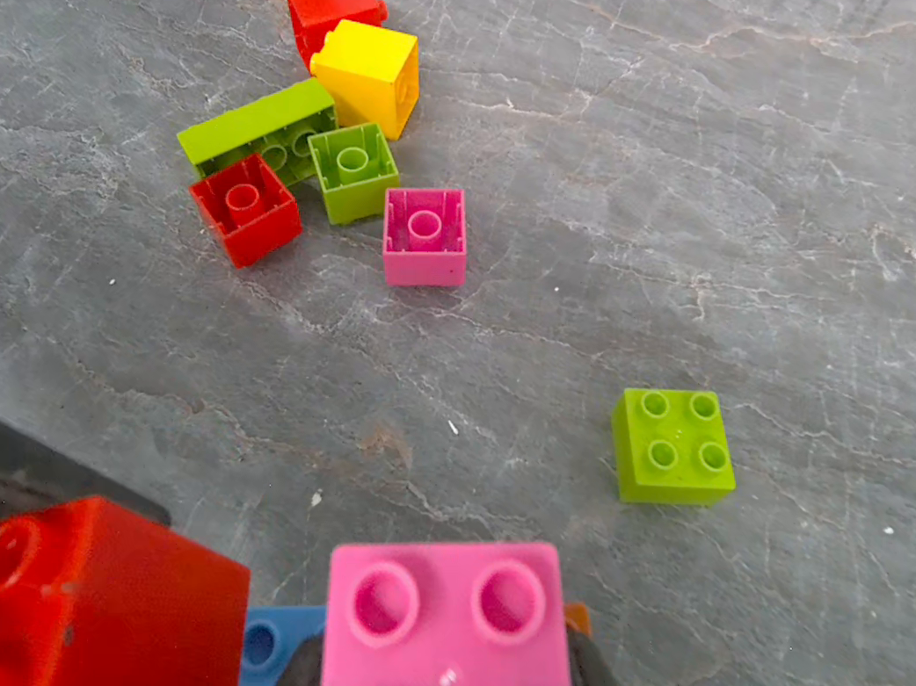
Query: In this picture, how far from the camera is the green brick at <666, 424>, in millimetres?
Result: 196 millimetres.
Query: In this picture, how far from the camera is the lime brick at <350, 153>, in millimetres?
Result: 251 millimetres.
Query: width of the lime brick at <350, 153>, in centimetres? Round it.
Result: Maybe 3 centimetres.
